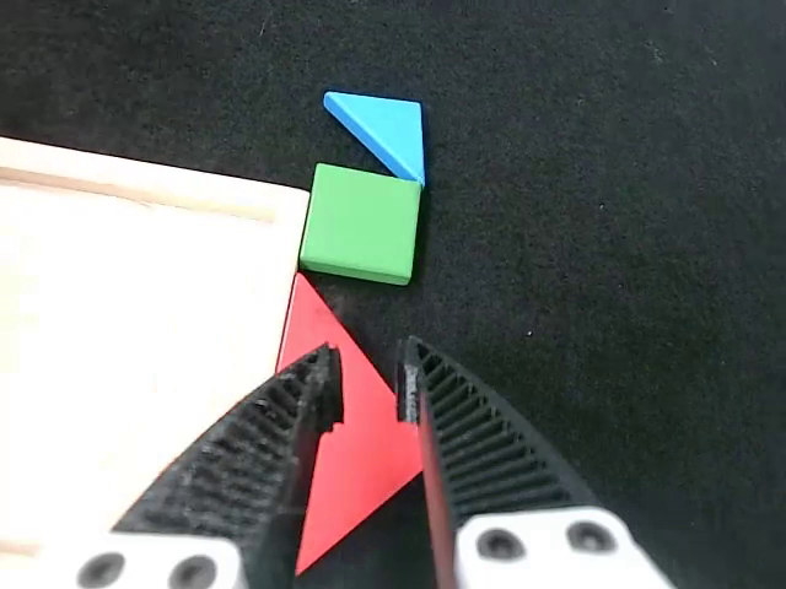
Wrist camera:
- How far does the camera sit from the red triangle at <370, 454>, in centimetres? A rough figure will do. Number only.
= 16
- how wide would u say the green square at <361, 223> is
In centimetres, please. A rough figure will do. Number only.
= 3
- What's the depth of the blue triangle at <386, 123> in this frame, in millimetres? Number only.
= 192
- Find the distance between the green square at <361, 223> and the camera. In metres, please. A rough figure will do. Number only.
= 0.18
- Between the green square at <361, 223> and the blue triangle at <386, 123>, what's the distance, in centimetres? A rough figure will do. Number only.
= 4
